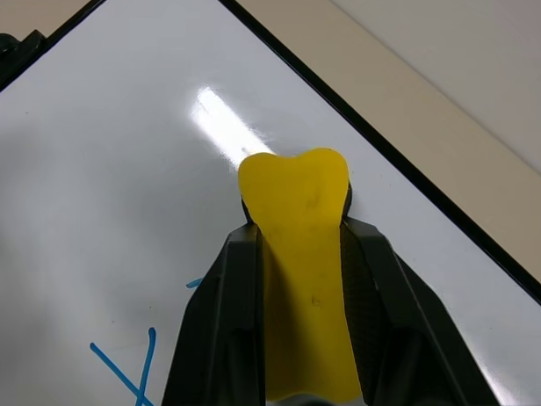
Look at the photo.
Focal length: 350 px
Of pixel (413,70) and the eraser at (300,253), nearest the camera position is the eraser at (300,253).
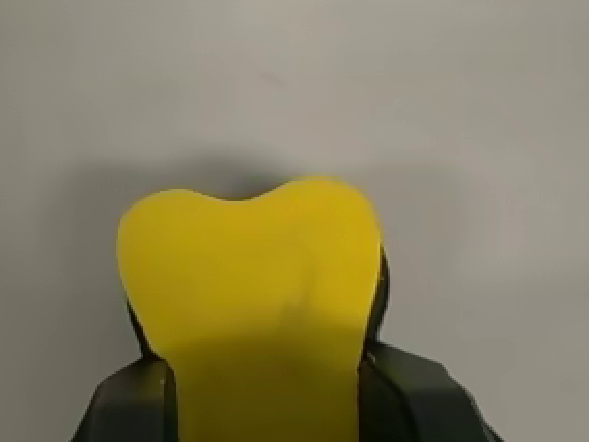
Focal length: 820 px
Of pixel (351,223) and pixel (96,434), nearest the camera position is pixel (96,434).
